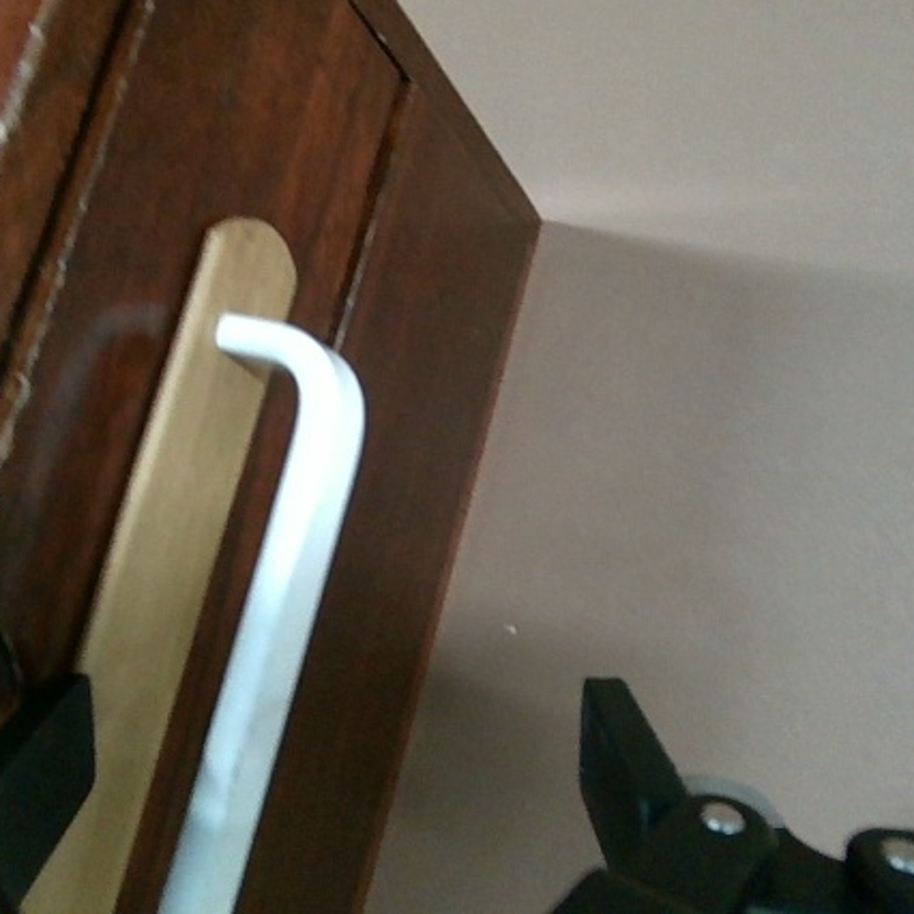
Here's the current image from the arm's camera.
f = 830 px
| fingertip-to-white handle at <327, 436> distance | 6 cm |
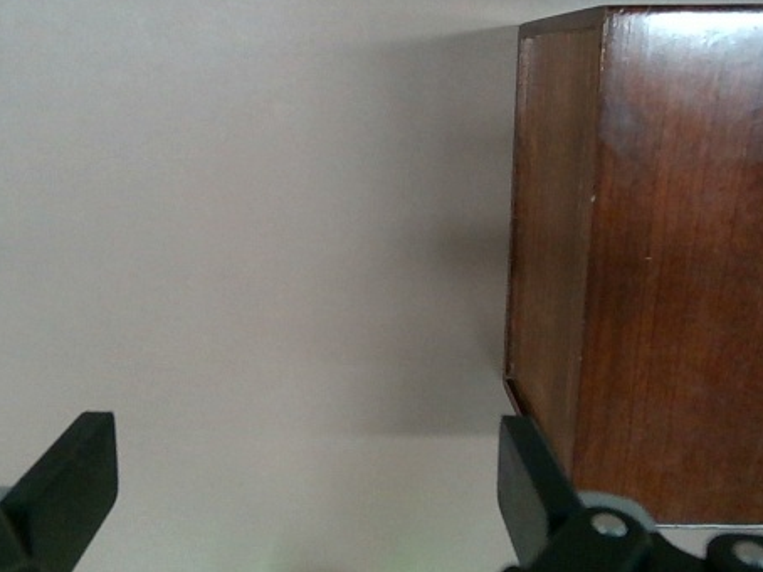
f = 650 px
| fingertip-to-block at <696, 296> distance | 34 cm |
